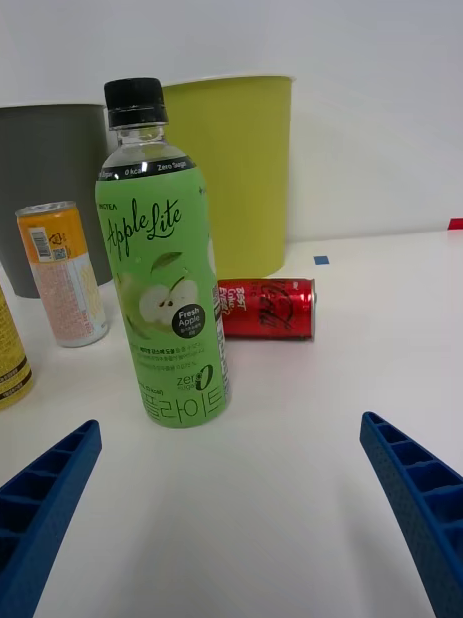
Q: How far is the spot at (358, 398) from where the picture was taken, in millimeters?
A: about 278 millimeters
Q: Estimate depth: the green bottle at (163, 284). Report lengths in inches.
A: about 8.6 inches
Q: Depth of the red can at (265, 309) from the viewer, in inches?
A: about 13.5 inches
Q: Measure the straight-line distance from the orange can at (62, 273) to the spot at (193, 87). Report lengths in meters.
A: about 0.228 meters
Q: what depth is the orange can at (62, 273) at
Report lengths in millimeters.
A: about 355 millimeters
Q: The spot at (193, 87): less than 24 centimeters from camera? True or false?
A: false
